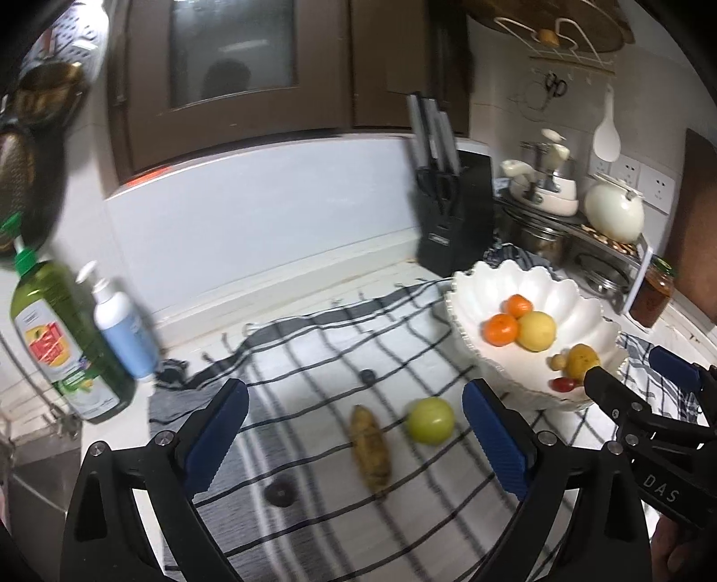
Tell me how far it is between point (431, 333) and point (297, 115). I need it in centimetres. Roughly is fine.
~38 cm
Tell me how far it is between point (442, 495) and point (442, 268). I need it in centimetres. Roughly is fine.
~39 cm
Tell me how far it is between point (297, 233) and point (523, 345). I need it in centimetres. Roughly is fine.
~37 cm
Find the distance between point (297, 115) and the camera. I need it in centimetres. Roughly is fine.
~33 cm
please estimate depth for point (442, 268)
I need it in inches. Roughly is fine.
~20 in
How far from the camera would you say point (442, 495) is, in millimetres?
~203 mm
